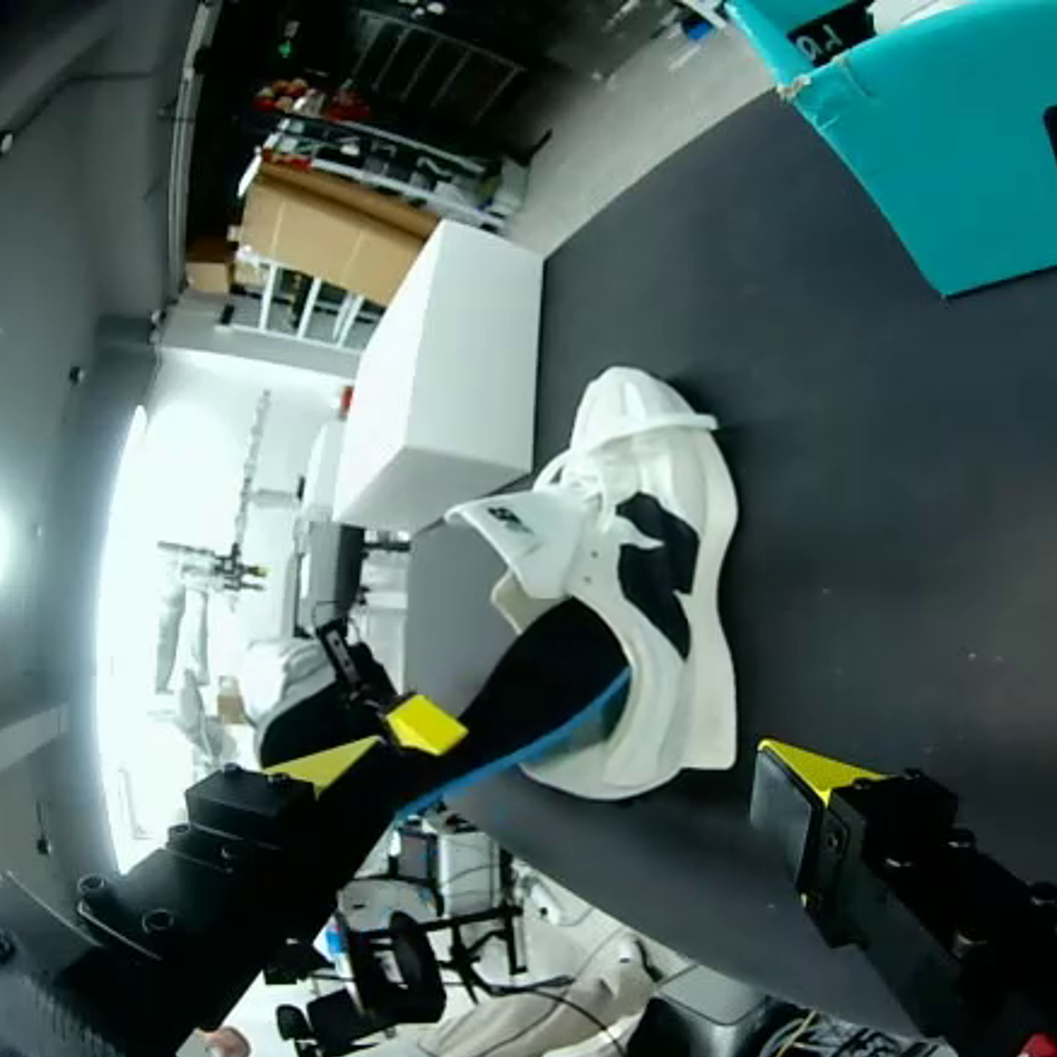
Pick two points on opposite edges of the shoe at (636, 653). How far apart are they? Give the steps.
Actual span ~ 21.2 cm
Edges: (572, 439), (673, 776)
Apparent span = sqrt((673 - 572)**2 + (776 - 439)**2) = 352 px
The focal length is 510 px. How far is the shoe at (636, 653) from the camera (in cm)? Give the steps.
Distance = focal length * actual span / apparent span = 510 * 21.2 / 352 = 30.7 cm
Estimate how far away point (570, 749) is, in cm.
26.3
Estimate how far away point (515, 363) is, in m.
0.52
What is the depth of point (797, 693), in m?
0.26
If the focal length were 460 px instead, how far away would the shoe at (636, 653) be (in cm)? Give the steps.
Distance = focal length * actual span / apparent span = 460 * 21.2 / 352 = 27.7 cm
